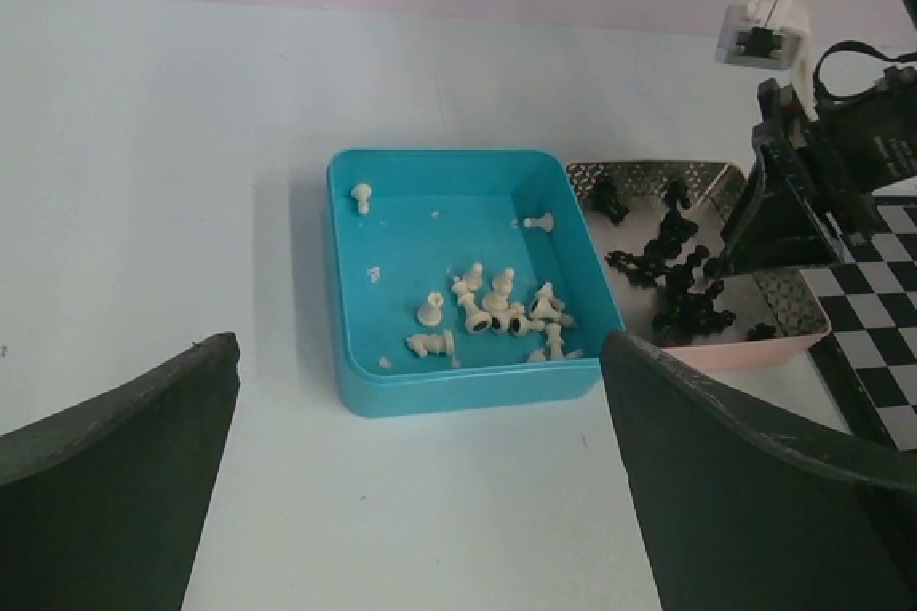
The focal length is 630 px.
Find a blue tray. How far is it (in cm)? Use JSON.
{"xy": [448, 208], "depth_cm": 51.5}
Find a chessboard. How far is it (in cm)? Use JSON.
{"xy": [874, 363], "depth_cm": 48.2}
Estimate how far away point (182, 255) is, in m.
0.450
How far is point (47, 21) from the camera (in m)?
0.562
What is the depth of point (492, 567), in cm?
36.6
